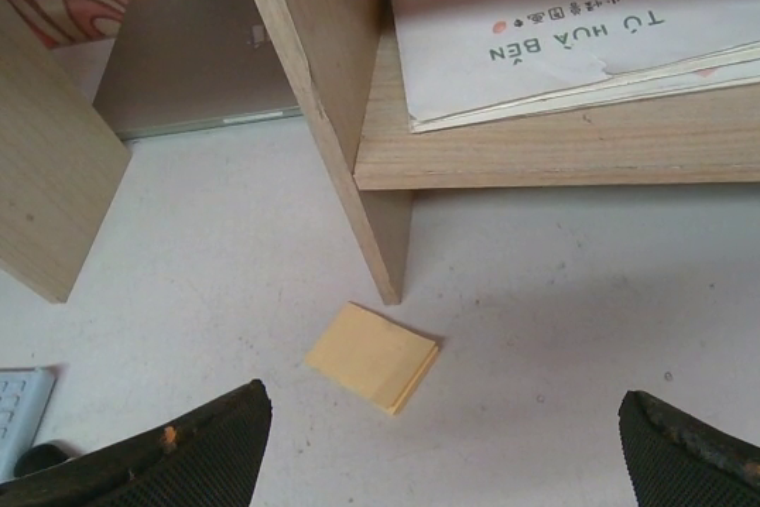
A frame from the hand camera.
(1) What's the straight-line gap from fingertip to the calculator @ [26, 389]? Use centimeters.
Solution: 34.6 centimeters
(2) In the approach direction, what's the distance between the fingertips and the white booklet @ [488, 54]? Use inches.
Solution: 7.9 inches
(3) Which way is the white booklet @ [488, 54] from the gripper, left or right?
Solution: Right
